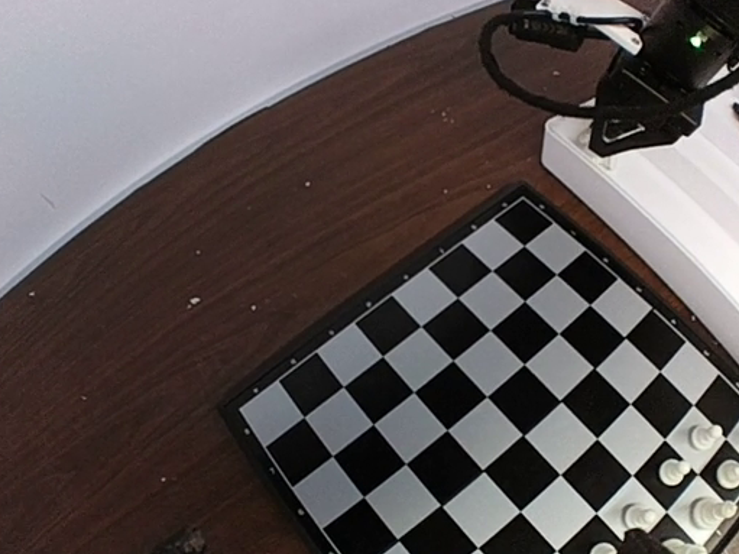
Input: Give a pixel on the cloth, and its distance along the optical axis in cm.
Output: I don't see the cloth anywhere in the frame.
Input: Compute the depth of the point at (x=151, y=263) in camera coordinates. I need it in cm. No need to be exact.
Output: 41 cm.
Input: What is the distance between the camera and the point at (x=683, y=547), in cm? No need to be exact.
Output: Roughly 19 cm from the viewpoint.
